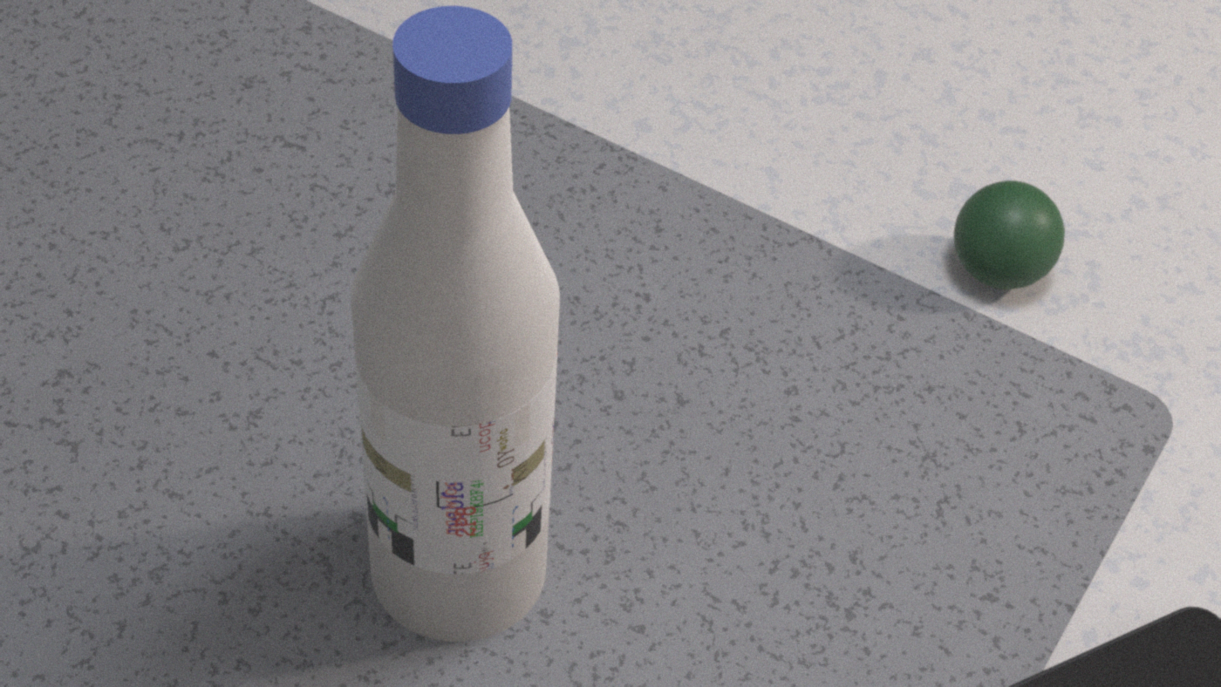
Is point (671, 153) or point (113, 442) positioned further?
point (671, 153)

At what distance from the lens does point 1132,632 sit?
0.628 meters

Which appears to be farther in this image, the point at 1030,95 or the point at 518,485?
the point at 1030,95

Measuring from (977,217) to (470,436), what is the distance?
0.878 feet

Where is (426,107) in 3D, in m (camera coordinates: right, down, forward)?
(-0.046, -0.059, 0.464)

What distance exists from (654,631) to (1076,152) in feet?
1.017

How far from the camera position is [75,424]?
67.2 centimetres

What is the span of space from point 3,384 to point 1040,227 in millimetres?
393

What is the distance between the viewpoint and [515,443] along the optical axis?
1.806 feet

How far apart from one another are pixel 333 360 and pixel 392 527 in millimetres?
131

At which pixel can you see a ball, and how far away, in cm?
(1009, 234), 71.2 cm

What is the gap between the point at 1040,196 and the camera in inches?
28.35

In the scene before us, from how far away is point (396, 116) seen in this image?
789mm

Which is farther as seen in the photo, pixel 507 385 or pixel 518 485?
pixel 518 485

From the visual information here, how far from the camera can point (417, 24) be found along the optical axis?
1.544ft

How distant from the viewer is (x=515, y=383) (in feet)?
1.736

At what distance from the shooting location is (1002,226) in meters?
0.713

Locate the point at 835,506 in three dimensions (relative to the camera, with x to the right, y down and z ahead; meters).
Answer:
(0.080, 0.058, 0.666)
